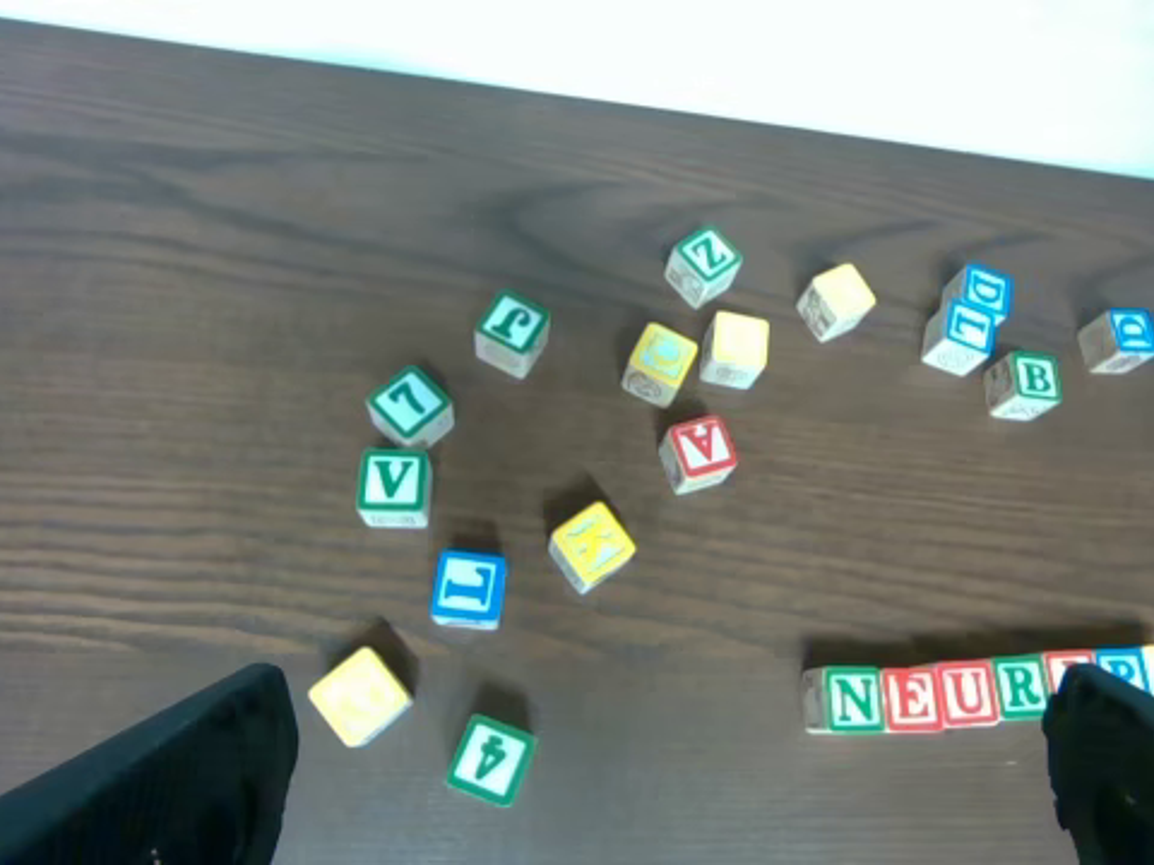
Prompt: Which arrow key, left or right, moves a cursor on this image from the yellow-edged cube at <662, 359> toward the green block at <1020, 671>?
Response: Right

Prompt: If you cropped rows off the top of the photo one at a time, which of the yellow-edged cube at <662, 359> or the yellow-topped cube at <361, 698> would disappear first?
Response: The yellow-edged cube

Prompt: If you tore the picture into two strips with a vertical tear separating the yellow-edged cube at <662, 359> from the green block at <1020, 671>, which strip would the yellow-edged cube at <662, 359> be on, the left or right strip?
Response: Left

